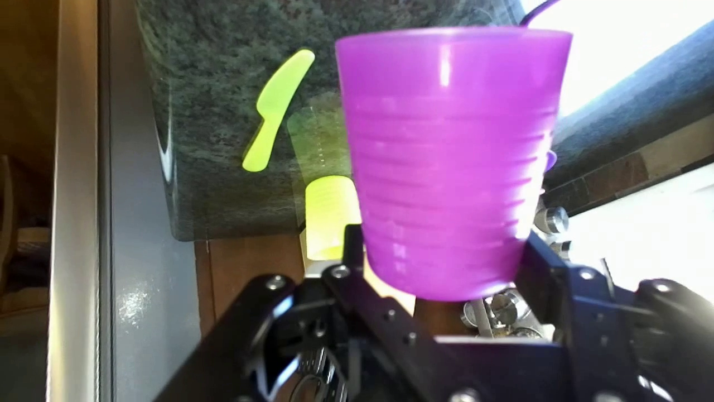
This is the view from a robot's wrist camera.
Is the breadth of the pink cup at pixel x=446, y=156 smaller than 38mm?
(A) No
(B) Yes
(A) No
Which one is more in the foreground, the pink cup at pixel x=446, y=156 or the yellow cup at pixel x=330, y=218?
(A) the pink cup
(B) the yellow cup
(A) the pink cup
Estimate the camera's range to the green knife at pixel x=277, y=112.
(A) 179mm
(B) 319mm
(B) 319mm
